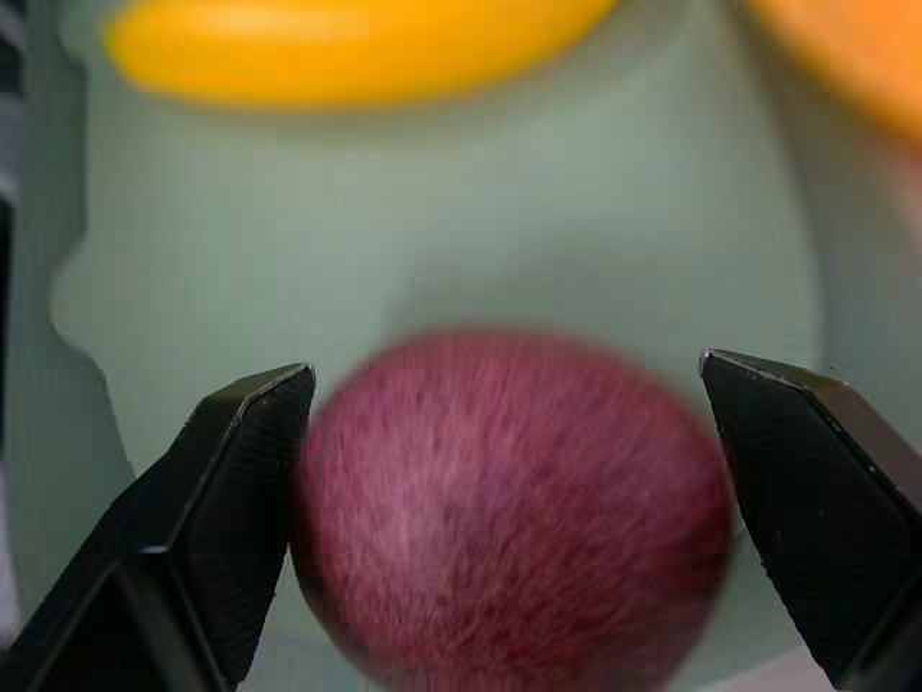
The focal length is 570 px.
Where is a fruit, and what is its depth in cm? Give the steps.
Pixel: (512, 505)
Endpoints: (300, 510), (733, 510)
Apparent span = 733 - 300 = 433 px
Real span ≈ 5.9 cm
Depth = focal length × real span / apparent span = 570 × 5.9 / 433 = 7.8 cm
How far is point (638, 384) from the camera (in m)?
0.08
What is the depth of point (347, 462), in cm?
7.8
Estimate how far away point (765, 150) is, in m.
0.13
